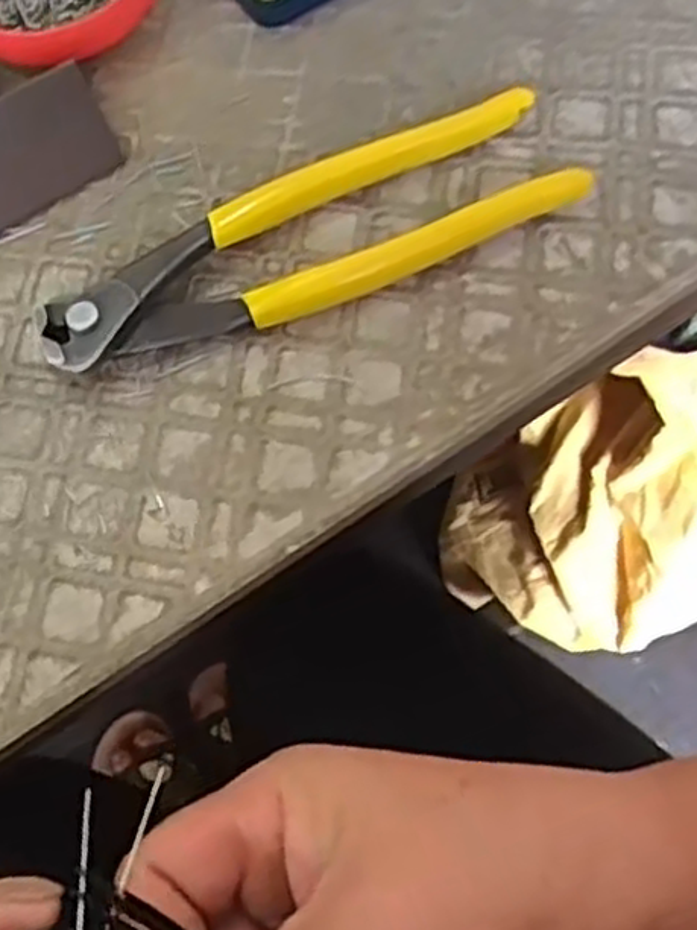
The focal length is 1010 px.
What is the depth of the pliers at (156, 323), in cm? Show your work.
Edge pixels: (58, 369), (581, 170)
Physical size parallel to the image plane ≈ 17.0 cm
Size in pixels = √((581 - 58)² + (369 - 170)²) = 560 px
Distance from the camera = focal length · physical size / size in pixels = 1010 · 17.0 / 560 = 30.7 cm
